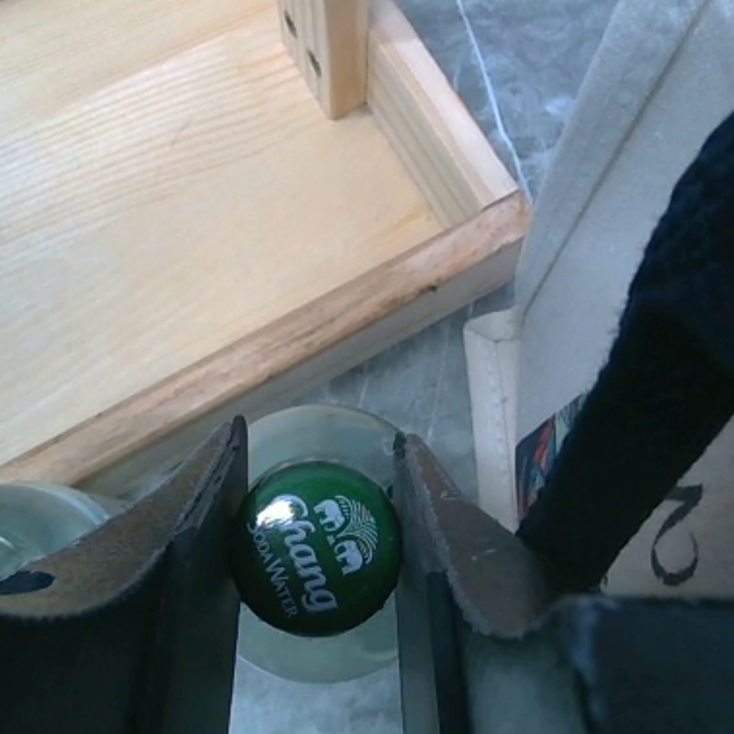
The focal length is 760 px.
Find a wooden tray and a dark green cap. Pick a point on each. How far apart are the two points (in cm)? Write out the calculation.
Wooden tray: at (95, 215), depth ≈ 30.7 cm
Dark green cap: at (314, 537), depth ≈ 9.1 cm
Gap in the image plane ≈ 12.8 cm
Depth gap = 30.7 - 9.1 = 21.6 cm
Straight-line distance = sqrt(gap in the image plane^2 + depth gap^2) = sqrt(12.8^2 + 21.6^2) = 25.1 cm
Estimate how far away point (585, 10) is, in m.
0.342
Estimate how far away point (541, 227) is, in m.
0.199
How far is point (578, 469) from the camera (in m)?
0.088
